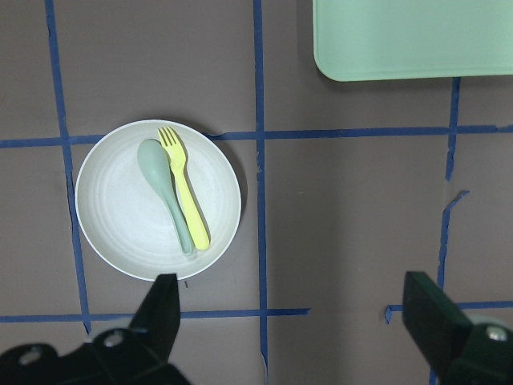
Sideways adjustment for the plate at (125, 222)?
The sideways correction needed to align the end effector with the plate at (125, 222) is 19.1 cm left.

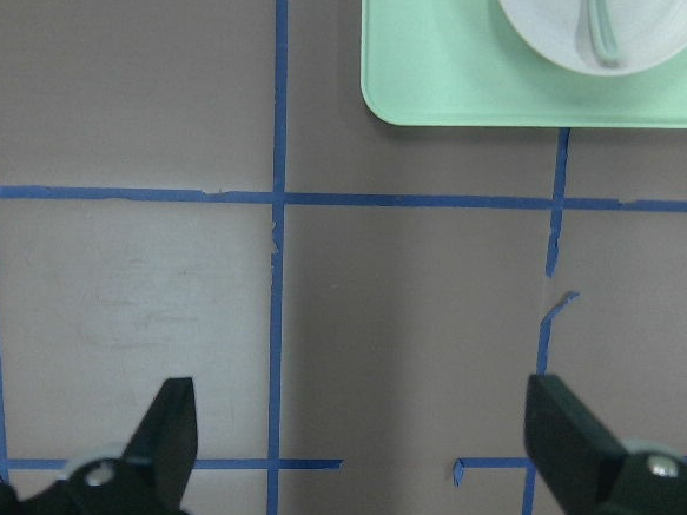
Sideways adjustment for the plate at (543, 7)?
The sideways correction needed to align the end effector with the plate at (543, 7) is 15.8 cm right.

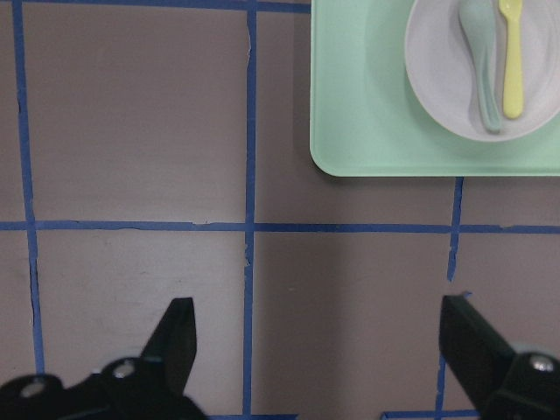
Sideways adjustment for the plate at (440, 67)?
The sideways correction needed to align the end effector with the plate at (440, 67) is 14.5 cm right.

